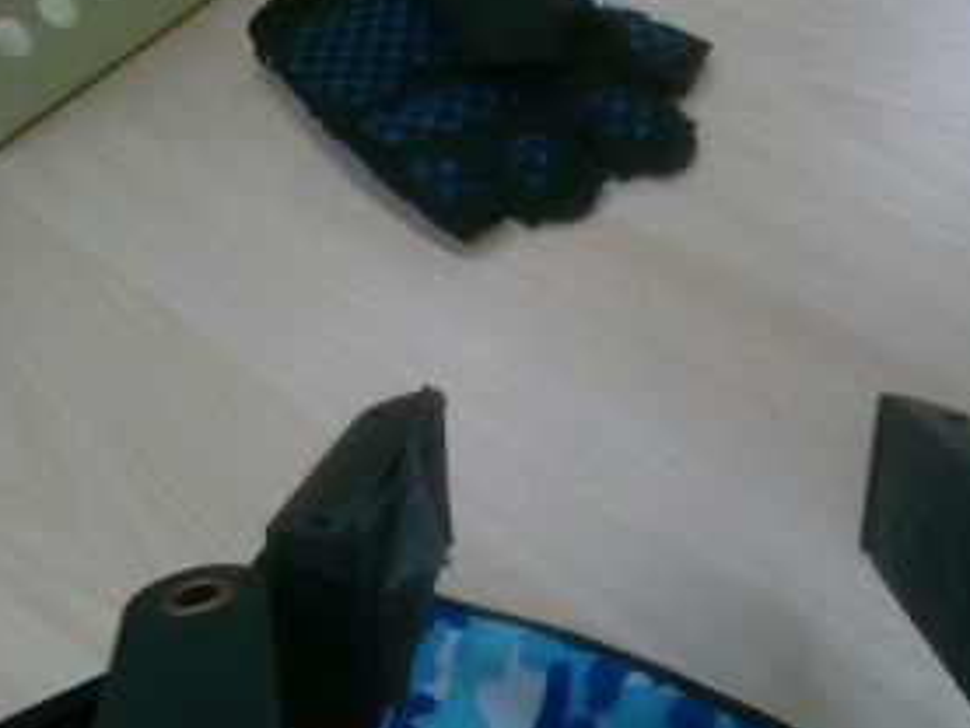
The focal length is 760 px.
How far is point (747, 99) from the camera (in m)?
0.20
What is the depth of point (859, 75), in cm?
20.5
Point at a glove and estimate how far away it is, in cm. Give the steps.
Location: (492, 85)
Opposite edges: (306, 105), (674, 105)
Size in pixels = 674 - 306 = 368 px
Real size: about 9.6 cm
Depth = focal length * real size / size in pixels = 760 * 9.6 / 368 = 19.8 cm
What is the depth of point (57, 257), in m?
0.19
